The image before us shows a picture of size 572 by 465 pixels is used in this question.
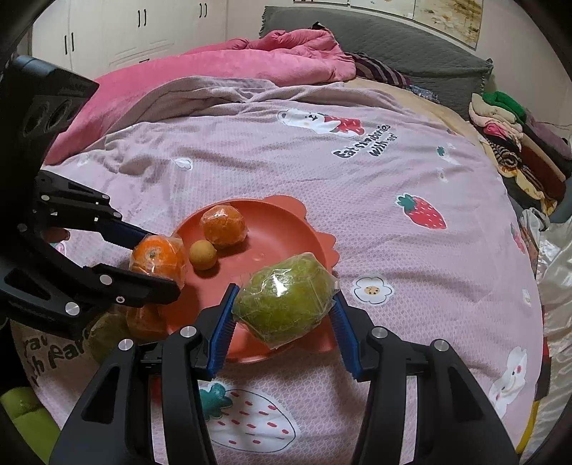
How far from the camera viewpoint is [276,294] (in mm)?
91

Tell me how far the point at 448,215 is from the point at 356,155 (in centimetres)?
16.7

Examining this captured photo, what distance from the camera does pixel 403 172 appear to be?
0.960 ft

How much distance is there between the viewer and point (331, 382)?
0.400 feet

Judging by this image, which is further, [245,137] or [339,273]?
[245,137]

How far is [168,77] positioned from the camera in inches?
14.02

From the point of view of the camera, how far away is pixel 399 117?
0.486 metres

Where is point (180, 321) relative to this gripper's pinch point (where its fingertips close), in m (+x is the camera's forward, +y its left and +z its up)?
(0.006, 0.074, -0.024)

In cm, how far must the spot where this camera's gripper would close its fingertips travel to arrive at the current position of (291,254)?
6.0

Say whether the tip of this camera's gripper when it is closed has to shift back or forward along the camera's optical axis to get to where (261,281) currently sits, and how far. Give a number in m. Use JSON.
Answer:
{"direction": "back", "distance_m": 0.032}

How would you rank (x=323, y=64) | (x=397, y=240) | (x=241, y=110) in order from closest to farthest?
(x=397, y=240) → (x=241, y=110) → (x=323, y=64)

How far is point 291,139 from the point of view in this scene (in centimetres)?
31.3

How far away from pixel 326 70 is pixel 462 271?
2.806ft

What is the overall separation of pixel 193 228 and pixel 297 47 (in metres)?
1.398

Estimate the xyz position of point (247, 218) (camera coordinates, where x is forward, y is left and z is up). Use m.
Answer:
(0.210, 0.035, 0.017)

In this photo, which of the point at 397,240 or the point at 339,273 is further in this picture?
the point at 397,240

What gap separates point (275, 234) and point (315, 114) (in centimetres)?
31.5

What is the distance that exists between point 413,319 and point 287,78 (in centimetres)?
67.1

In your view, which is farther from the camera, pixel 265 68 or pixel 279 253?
pixel 265 68

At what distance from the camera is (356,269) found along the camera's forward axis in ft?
0.595

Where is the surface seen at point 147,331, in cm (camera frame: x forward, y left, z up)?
(11.9, 9.4, -6.5)

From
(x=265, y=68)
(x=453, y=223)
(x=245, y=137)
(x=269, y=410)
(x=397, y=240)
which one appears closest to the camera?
(x=269, y=410)

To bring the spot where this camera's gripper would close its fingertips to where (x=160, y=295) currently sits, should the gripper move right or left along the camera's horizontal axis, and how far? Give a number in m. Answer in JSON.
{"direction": "left", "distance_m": 0.074}

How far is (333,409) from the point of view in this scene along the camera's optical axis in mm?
110

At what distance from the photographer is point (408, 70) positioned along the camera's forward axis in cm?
112.9

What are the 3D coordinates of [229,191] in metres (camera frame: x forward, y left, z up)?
(0.238, 0.061, 0.050)

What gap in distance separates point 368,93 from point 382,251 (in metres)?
0.543
